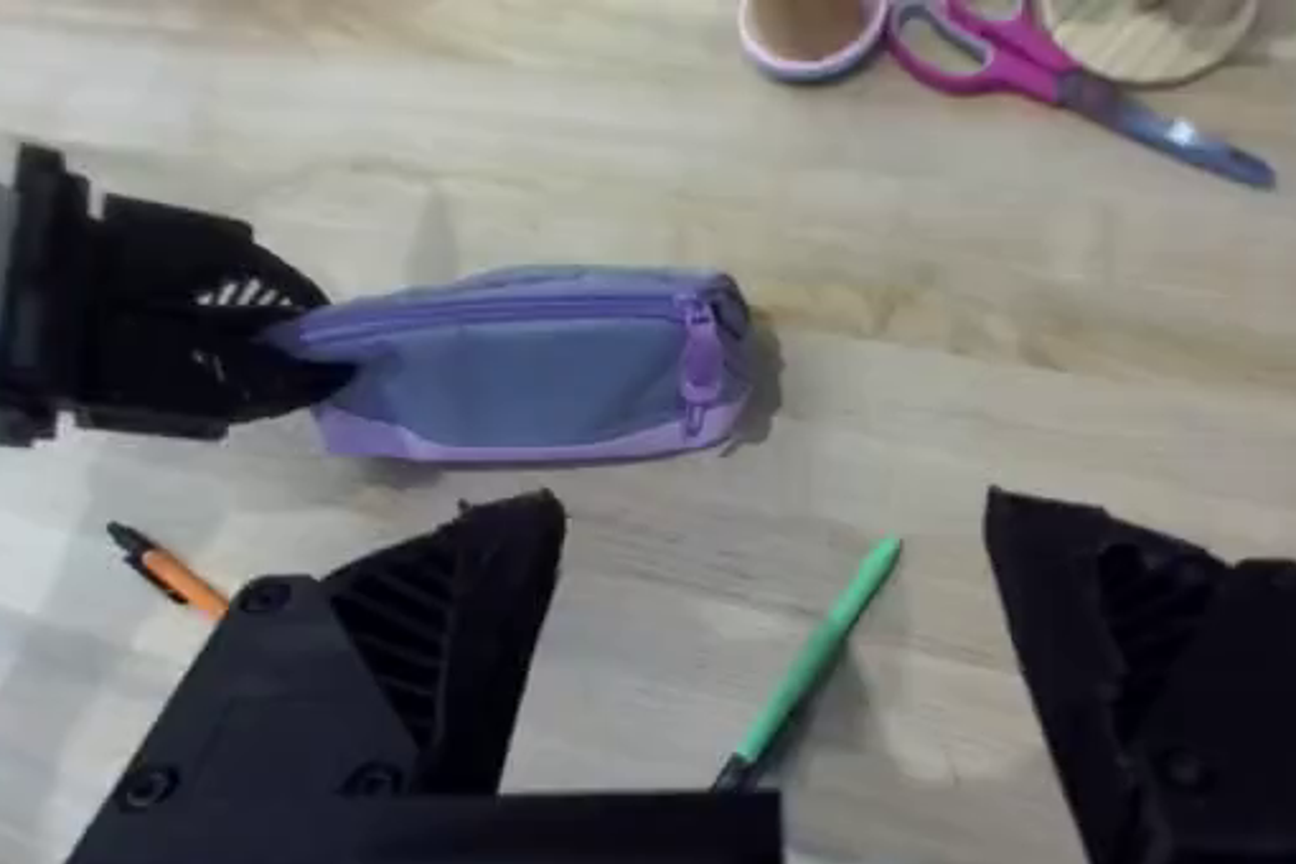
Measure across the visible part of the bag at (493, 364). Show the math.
Real size ≈ 16.5 cm
Edge pixels: (354, 364), (748, 364)
Apparent size = 748 − 354 = 394 px
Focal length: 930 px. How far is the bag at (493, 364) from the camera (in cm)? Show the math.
Depth = focal length × real size ÷ apparent size = 930 × 16.5 ÷ 394 = 38.9 cm
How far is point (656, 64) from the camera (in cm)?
51.6
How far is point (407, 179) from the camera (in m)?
0.524
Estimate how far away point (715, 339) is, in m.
0.368
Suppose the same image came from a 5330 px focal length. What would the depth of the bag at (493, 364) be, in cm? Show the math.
Depth = focal length × real size ÷ apparent size = 5330 × 16.5 ÷ 394 = 223.2 cm
